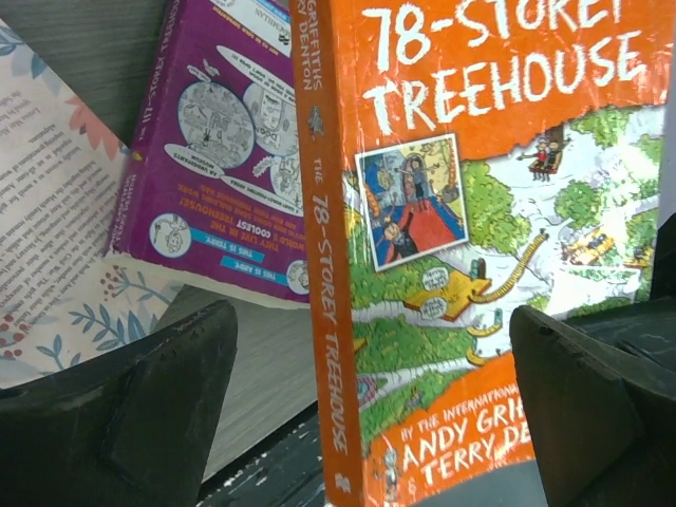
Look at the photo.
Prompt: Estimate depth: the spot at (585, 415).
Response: About 8.9 cm.

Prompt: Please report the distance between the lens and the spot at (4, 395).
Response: About 7.7 cm.

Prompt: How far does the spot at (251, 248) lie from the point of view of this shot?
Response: About 28.0 cm.

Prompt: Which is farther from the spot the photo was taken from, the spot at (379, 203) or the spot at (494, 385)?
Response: The spot at (494, 385).

